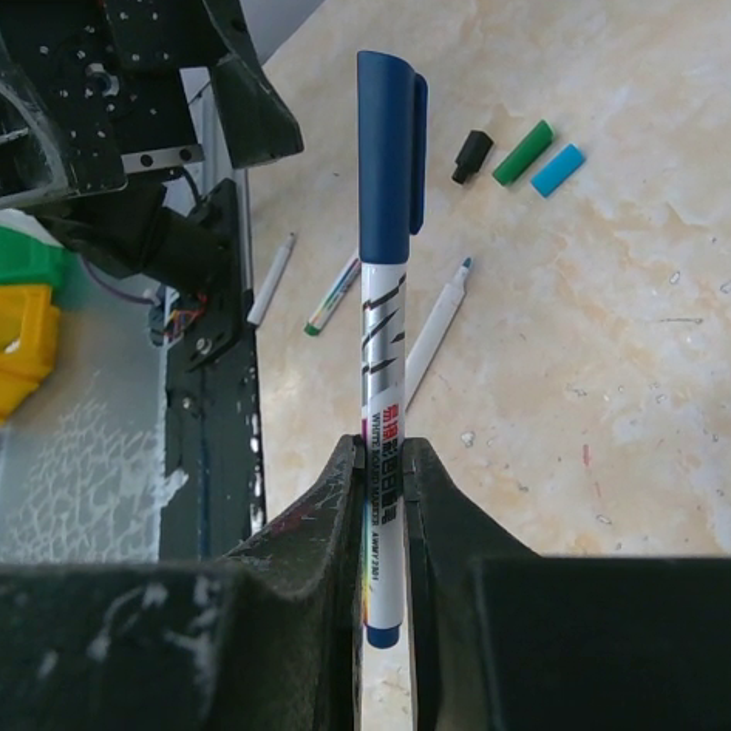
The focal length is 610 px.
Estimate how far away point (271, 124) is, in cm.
26.2
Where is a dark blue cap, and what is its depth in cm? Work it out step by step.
Location: (393, 93)
Edges: (392, 56), (392, 263)
Apparent size = 263 - 56 = 207 px
Physical size ≈ 4.0 cm
Distance = focal length * physical size / apparent size = 610 * 4.0 / 207 = 11.8 cm
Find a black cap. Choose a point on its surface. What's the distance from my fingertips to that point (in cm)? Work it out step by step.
Where the fingertips would meet: at (392, 447), depth ≈ 14.9 cm
Black cap: at (478, 144), depth ≈ 37.9 cm
Ahead = object depth - fingertip depth = 37.9 - 14.9 = 23.0 cm
Right of the fingertips ≈ 4.8 cm
Down from the fingertips ≈ -15.9 cm
Straight-line distance = sqrt(ahead^2 + right^2 + down^2) = sqrt(23.0^2 + 4.8^2 + (-15.9)^2) = 28.4 cm
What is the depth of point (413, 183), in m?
0.130
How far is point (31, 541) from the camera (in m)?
0.618
